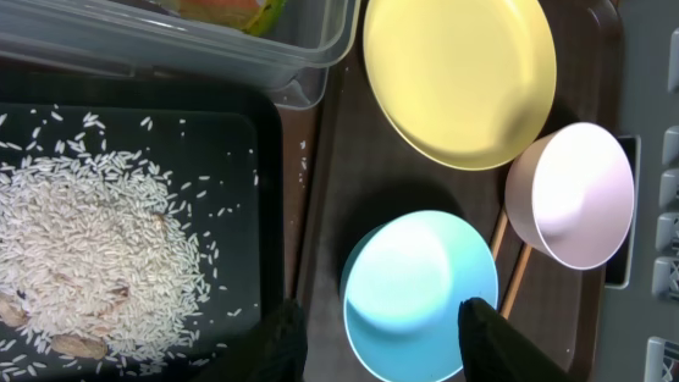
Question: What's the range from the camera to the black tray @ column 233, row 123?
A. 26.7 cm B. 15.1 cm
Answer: A.

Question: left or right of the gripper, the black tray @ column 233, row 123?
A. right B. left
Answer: B.

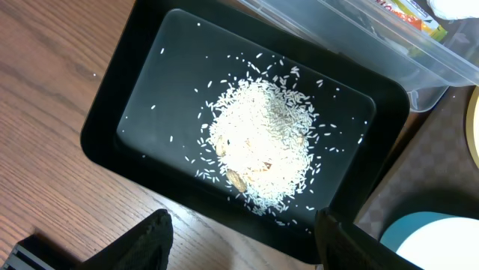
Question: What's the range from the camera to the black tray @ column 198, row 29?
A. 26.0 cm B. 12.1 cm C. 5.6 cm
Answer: A.

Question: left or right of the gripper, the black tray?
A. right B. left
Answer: B.

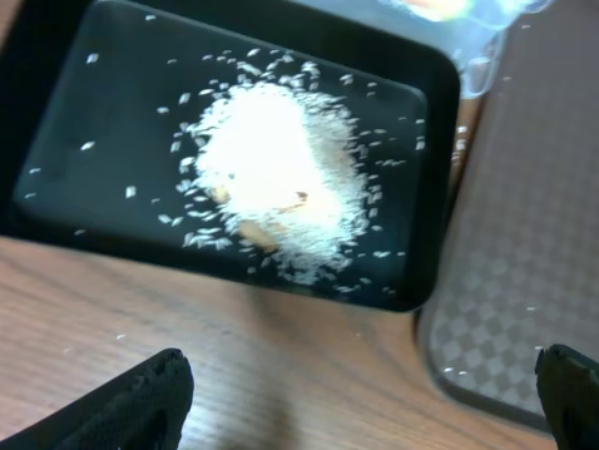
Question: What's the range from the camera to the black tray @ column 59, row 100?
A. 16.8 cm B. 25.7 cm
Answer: B.

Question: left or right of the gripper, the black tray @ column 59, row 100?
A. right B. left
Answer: B.

